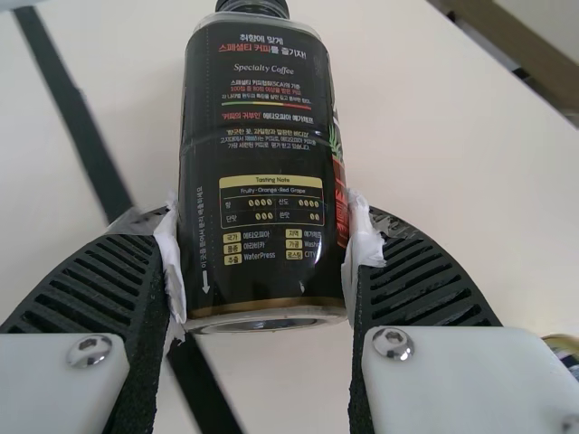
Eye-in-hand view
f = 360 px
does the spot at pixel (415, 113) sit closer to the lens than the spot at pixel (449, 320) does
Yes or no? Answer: no
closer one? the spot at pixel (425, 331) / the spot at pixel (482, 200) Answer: the spot at pixel (425, 331)
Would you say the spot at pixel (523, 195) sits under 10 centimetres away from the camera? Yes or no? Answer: no
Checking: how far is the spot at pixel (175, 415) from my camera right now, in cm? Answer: approx. 17.3 centimetres
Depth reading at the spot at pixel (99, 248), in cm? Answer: approx. 9.2 centimetres
